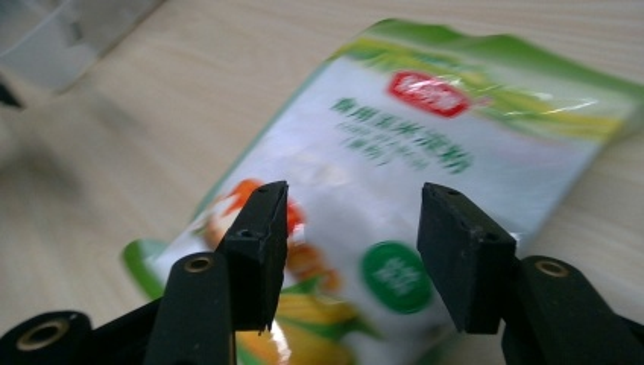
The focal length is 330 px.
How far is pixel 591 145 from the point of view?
5.18 inches

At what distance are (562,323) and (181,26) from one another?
13.89 inches

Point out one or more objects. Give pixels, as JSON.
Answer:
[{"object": "pouch", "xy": [426, 120]}]

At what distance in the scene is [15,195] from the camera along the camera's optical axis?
26.4cm

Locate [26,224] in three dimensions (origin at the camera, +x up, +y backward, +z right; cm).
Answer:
(-3.1, -24.2, -21.8)

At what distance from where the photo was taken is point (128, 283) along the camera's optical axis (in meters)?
0.19

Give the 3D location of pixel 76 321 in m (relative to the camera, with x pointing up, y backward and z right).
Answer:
(-0.023, -0.054, -0.041)

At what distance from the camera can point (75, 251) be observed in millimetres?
212

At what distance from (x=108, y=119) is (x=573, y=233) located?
0.32m

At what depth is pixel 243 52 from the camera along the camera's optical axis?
0.843 feet

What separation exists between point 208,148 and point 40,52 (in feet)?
0.68

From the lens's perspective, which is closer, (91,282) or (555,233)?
(555,233)

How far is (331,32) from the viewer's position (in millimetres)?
234

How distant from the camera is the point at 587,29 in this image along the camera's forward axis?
169 mm

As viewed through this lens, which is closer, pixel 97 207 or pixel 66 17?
pixel 97 207

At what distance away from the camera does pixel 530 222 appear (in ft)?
0.42

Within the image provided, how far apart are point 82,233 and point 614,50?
322 millimetres

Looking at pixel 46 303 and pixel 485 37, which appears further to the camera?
pixel 46 303
